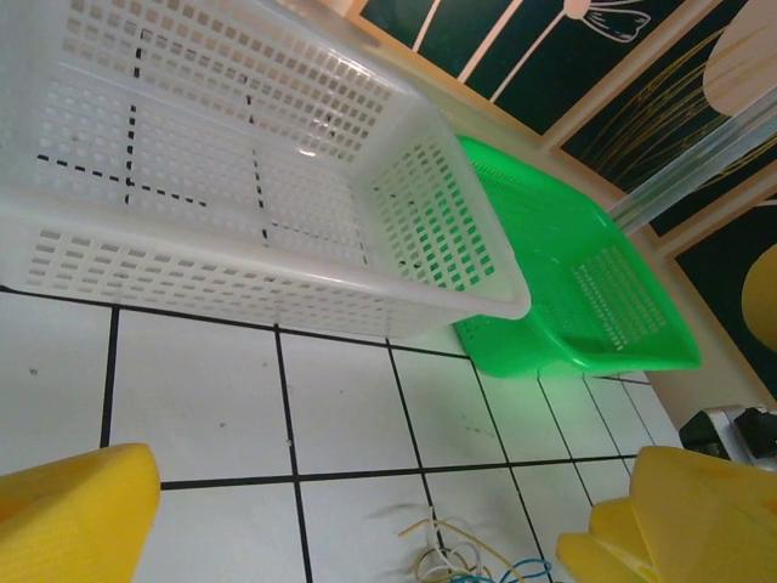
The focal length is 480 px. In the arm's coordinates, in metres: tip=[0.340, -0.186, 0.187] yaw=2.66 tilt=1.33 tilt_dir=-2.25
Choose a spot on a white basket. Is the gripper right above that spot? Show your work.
White basket: at (206, 160)
Spot straight below the gripper: below the picture
Offset right in the picture ≈ -0.055 m
Offset up in the picture ≈ 0.298 m
Picture right, in the arm's axes = (cos(yaw), sin(yaw)) = (cos(2.66), sin(2.66)) = (-0.886, 0.463)
Picture up, in the arm's axes = (-sin(yaw), cos(yaw)) = (-0.463, -0.886)
Move = offset right × picture right + offset up × picture up = -0.055 × (-0.886, 0.463) + 0.298 × (-0.463, -0.886) = (-0.089, -0.289) m
Target = tip + move = (0.340, -0.186) + (-0.089, -0.289) = (0.251, -0.475) m
Length of the move = √((-0.089)² + (-0.289)²) = 0.302 m
Lined up (within 0.02 m)? 0.302 ≥ 0.02, so no
